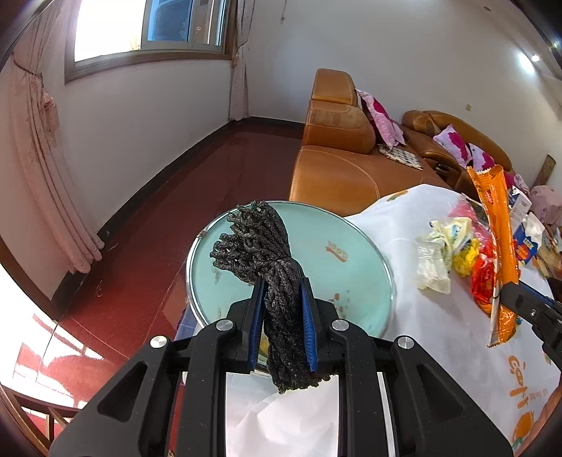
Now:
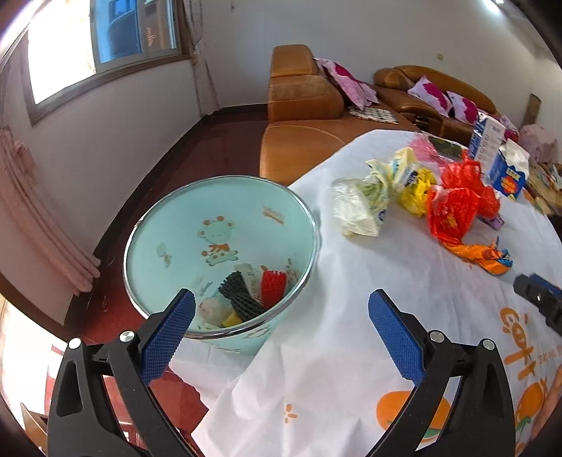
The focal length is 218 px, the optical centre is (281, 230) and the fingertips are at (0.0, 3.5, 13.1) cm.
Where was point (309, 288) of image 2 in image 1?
[390, 329]
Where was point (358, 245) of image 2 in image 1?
[428, 298]
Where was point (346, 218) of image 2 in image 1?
[429, 276]
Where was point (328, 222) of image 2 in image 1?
[403, 273]
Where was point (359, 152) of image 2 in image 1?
[416, 206]
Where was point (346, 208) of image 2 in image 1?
[430, 268]
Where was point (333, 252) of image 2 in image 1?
[410, 301]
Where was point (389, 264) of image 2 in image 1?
[447, 317]
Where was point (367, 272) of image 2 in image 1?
[434, 322]
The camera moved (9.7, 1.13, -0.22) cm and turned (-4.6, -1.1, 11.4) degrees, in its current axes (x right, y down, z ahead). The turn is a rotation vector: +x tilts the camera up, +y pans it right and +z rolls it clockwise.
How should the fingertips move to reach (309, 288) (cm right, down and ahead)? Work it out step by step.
In image 1: (390, 329)
Lens distortion: too large to triangulate
Depth ≈ 18.5 cm
Right of the camera = (x - centre x) * depth / focal length = (309 - 281) * 18.5 / 218 = 2.4 cm
Down from the camera = (y - centre y) * depth / focal length = (288 - 230) * 18.5 / 218 = 4.9 cm
Offset = (right, down, depth) - fingertips = (2.4, 4.9, 18.5) - (0.0, 3.5, 13.1) = (2.4, 1.4, 5.4) cm
Between the fingers? no
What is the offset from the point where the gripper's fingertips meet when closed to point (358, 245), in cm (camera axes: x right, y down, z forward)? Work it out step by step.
In image 1: (428, 298)
Lens distortion: too large to triangulate
Depth ≈ 18.3 cm
Right of the camera ≈ 6.8 cm
Down from the camera ≈ 1.3 cm
Offset = (right, down, depth) - fingertips = (6.8, 1.3, 18.3) - (0.0, 3.5, 13.1) = (6.8, -2.2, 5.2) cm
Between the fingers? no
